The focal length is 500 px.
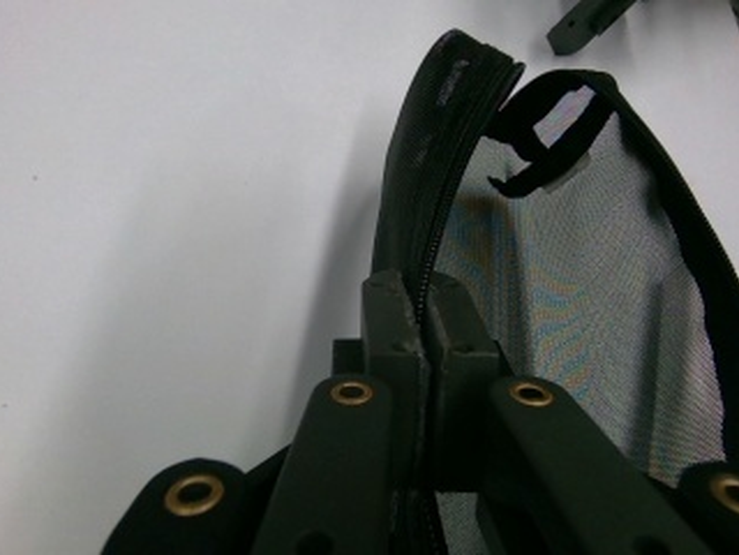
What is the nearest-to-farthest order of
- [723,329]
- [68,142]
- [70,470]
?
[70,470] → [723,329] → [68,142]

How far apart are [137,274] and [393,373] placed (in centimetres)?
14.2

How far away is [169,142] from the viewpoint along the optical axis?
216mm

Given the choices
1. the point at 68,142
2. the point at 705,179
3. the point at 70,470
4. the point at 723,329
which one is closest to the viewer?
the point at 70,470

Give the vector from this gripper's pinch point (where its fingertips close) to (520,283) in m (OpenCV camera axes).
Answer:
(0.052, -0.005, 0.087)

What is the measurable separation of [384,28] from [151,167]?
140mm

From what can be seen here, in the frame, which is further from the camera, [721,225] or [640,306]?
[721,225]

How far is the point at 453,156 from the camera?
112mm

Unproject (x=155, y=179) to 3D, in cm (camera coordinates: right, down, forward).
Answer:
(-8.9, -4.1, 20.7)

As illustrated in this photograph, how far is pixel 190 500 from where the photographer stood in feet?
0.191

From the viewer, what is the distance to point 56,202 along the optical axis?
7.81 inches

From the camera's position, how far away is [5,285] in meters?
0.181

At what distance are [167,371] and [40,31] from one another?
0.187m

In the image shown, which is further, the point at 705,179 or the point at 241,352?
the point at 705,179

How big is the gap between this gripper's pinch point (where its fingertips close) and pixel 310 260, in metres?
0.090

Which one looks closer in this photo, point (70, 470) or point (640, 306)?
point (70, 470)

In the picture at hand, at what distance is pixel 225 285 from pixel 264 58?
122 mm

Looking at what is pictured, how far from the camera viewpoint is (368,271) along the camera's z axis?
19.7 cm

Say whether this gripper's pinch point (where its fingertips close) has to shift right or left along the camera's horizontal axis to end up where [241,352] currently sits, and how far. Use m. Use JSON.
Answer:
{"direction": "left", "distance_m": 0.054}

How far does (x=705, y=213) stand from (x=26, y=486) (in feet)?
0.926

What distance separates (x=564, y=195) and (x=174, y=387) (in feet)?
0.580

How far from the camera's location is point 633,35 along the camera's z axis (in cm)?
27.7

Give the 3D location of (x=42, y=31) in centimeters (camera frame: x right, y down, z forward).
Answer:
(-15.8, -11.9, 23.8)

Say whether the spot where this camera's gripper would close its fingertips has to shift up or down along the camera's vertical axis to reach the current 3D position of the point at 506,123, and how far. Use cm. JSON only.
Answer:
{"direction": "up", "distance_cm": 6.9}

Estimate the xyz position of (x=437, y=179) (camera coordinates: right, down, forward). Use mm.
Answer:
(15, -22, 114)

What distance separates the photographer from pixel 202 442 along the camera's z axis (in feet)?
0.535

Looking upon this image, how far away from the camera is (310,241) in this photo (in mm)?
200
